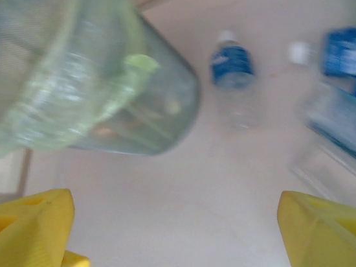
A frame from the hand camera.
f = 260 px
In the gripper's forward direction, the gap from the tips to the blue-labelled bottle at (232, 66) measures 30 cm.
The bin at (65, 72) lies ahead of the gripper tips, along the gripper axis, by 13 cm.
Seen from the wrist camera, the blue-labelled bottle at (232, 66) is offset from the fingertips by 8 cm right.
